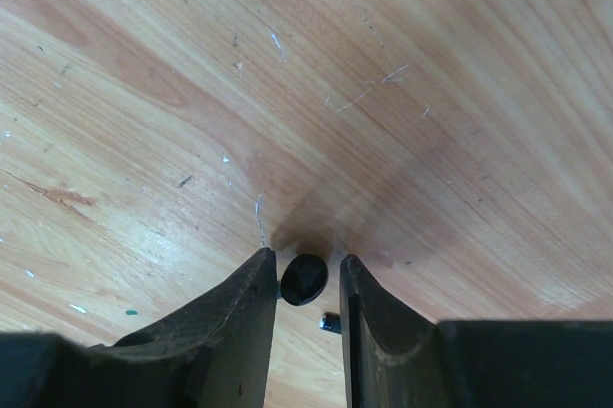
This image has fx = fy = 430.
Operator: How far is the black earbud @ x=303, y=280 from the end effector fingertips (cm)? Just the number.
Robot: 0.8
